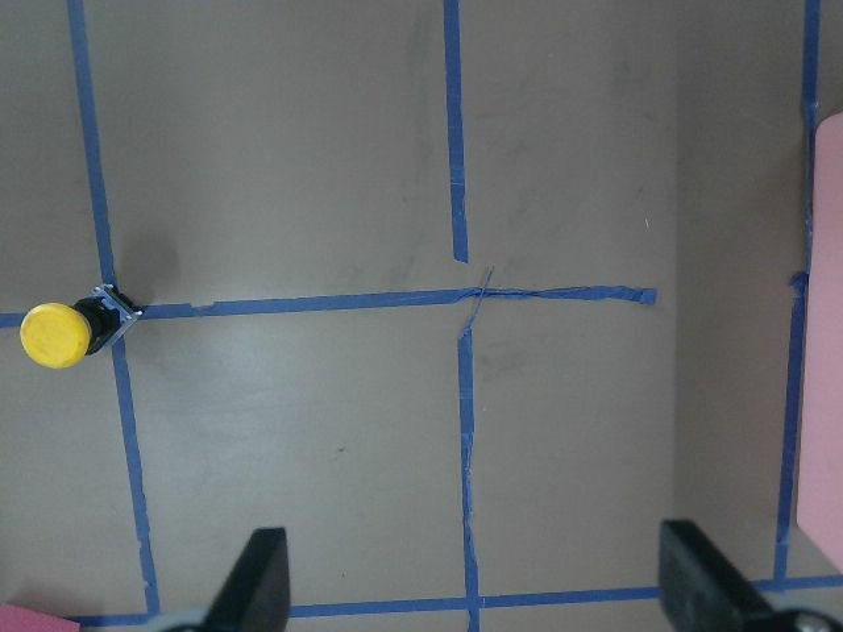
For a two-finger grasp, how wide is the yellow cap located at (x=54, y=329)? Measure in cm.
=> 4
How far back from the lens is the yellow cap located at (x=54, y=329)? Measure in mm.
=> 346
